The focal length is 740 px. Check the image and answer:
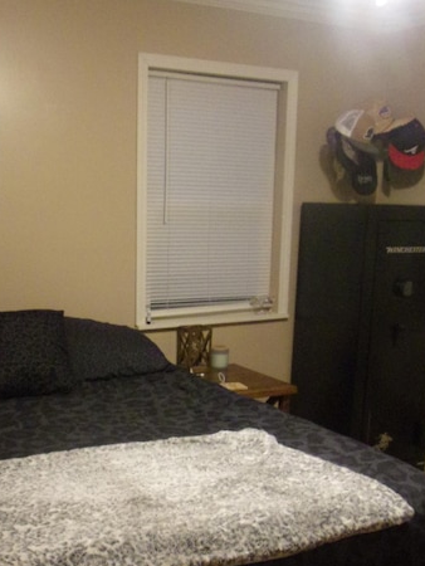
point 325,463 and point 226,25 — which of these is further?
point 226,25

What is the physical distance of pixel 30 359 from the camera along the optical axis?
276 centimetres

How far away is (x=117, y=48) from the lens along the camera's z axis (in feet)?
11.4

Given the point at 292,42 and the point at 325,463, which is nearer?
the point at 325,463

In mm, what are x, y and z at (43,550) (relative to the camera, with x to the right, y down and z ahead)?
(-340, 538, 1428)

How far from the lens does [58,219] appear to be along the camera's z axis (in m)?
3.38

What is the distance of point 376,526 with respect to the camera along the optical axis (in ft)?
5.74

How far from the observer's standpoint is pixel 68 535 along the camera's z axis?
1504 mm

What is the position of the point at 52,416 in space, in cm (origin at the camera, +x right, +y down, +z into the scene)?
(-56, 47, 252)

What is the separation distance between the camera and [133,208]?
3565 millimetres

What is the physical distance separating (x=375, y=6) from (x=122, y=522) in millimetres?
3208

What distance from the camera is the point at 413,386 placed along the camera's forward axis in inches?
154

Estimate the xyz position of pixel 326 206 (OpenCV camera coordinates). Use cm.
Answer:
(57, -37, 385)

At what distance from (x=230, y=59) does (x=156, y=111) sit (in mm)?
455

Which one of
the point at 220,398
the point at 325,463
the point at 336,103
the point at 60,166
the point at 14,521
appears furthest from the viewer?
the point at 336,103

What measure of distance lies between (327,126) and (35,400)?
2.26m

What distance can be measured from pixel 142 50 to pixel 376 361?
1.86 metres

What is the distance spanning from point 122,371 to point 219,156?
1.31 m

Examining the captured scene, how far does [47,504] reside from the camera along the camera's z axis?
5.48ft

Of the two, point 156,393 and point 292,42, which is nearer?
point 156,393

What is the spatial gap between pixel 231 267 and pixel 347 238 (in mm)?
599

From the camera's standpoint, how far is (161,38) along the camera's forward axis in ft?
11.7

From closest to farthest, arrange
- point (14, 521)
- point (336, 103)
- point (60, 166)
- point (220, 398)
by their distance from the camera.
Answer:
point (14, 521)
point (220, 398)
point (60, 166)
point (336, 103)
